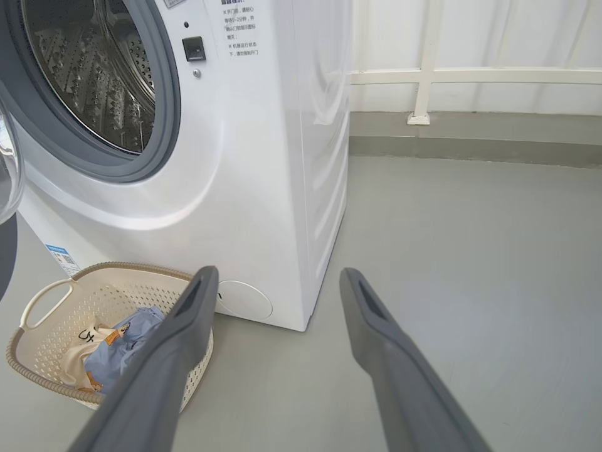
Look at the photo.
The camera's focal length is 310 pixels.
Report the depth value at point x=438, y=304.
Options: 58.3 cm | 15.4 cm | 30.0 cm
58.3 cm
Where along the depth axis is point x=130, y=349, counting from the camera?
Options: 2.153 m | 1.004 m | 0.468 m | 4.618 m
0.468 m
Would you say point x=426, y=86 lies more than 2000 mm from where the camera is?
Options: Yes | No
No
